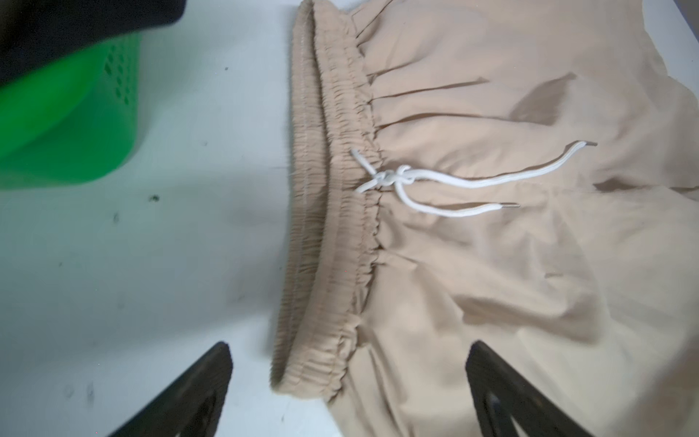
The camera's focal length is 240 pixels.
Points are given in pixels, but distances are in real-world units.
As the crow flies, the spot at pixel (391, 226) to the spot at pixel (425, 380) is 9.9 centimetres.
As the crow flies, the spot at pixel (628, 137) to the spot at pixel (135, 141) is 50.2 centimetres.
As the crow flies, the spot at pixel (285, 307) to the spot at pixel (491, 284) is 15.9 centimetres.
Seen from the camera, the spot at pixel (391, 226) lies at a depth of 18.9 centimetres.
